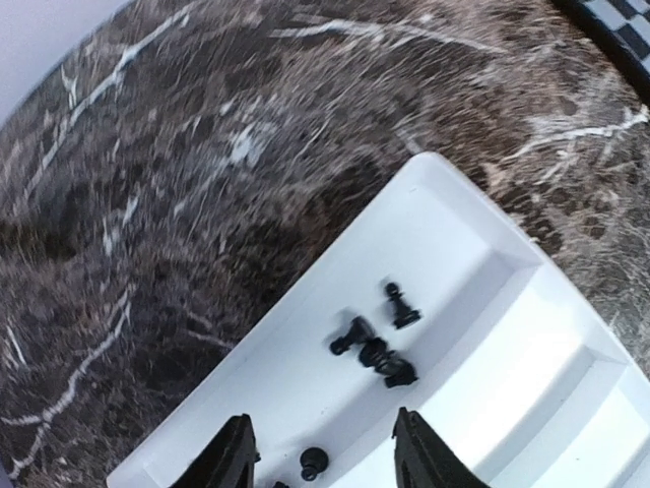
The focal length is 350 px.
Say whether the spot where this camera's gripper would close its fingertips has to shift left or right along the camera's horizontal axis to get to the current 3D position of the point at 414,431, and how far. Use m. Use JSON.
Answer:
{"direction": "right", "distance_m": 0.022}

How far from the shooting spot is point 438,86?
0.196m

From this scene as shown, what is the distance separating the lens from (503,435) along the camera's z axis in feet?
0.512

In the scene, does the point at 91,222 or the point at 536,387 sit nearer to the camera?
the point at 536,387

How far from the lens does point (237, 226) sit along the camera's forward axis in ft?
0.659

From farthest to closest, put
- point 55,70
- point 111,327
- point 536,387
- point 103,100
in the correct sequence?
point 55,70, point 103,100, point 111,327, point 536,387

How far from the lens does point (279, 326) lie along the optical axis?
0.606ft

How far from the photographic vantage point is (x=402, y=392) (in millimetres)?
169

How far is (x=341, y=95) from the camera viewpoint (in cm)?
20.4

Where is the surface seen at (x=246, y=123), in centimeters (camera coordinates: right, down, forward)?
(-4.5, -7.8, 21.1)

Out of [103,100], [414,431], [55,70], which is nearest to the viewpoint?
[414,431]

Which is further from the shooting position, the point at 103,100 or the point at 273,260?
the point at 103,100

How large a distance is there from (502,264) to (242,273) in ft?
0.478

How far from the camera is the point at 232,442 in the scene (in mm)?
73

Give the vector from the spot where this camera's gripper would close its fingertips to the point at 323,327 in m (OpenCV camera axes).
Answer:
(0.001, -0.010, 0.089)

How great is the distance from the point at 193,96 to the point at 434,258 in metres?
0.193

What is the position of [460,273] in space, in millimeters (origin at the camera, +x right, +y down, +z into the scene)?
(77, 15, 175)

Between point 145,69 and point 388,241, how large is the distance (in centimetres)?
23.2

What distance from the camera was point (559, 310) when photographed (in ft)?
0.507

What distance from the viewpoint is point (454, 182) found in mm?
156

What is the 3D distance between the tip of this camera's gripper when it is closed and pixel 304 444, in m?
0.099

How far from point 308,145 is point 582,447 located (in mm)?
254

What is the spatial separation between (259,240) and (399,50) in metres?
0.155

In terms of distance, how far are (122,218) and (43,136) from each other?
0.153m

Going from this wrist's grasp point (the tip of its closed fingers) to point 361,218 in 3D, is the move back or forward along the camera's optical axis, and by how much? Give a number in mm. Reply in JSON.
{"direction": "forward", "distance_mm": 63}

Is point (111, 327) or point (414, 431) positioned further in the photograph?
point (111, 327)

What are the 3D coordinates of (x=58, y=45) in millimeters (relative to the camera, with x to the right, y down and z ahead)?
(-288, -223, 269)
